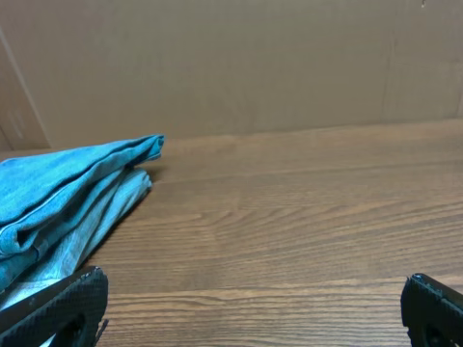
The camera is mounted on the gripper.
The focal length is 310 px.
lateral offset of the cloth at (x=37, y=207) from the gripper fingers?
left 7.9 in

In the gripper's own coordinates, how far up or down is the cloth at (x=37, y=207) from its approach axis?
down 3.1 in

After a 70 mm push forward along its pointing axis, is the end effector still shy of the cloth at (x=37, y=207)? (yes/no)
yes

